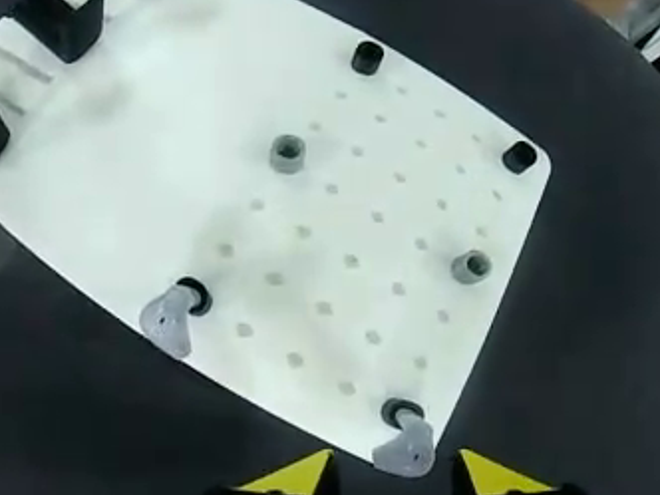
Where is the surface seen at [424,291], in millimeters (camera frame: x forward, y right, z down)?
(153, 35, 16)

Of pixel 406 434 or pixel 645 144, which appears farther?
pixel 645 144

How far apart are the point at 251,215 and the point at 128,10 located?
0.130 metres

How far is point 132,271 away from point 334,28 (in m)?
0.136

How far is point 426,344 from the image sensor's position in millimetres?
148

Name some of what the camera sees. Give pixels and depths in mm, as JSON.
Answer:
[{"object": "grey earbud", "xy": [406, 446], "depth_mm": 106}]

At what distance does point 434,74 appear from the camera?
0.190m

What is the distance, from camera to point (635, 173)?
203 mm

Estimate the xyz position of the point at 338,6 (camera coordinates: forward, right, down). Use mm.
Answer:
(192, -1, -125)

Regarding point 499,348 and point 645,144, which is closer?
point 499,348

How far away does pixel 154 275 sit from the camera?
5.44 inches

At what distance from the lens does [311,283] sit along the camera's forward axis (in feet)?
0.481

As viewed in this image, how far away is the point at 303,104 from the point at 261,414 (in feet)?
0.391

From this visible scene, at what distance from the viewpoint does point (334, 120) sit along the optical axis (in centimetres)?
16.6

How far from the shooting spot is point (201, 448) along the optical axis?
13.0cm

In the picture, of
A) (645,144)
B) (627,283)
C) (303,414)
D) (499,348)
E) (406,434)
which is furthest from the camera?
(645,144)

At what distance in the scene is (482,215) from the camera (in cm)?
16.6

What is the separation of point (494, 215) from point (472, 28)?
0.119 m
